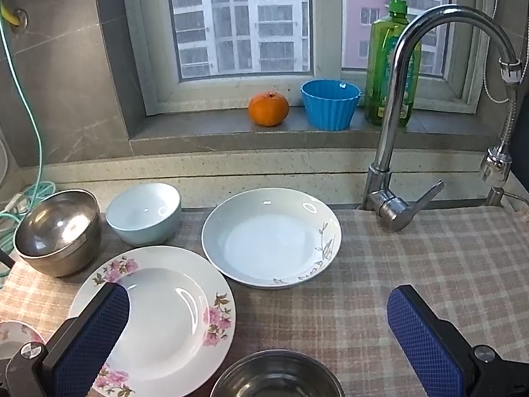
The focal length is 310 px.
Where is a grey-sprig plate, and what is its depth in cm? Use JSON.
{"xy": [271, 237], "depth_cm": 42.6}
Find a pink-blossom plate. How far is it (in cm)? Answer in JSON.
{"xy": [161, 319], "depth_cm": 32.7}
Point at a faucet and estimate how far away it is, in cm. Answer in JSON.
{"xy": [391, 109], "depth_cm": 35.8}
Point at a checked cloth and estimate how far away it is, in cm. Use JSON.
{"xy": [455, 264], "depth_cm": 36.1}
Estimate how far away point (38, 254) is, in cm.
35.5
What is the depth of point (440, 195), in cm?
51.6
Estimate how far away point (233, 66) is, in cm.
62.2
